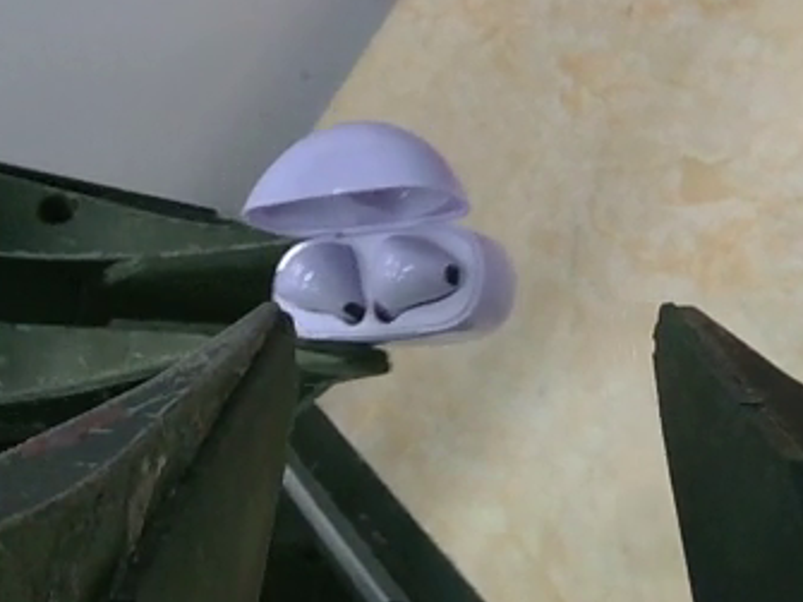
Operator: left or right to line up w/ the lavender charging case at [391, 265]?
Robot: Left.
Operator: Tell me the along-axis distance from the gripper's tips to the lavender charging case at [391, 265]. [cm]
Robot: Roughly 2.2 centimetres.
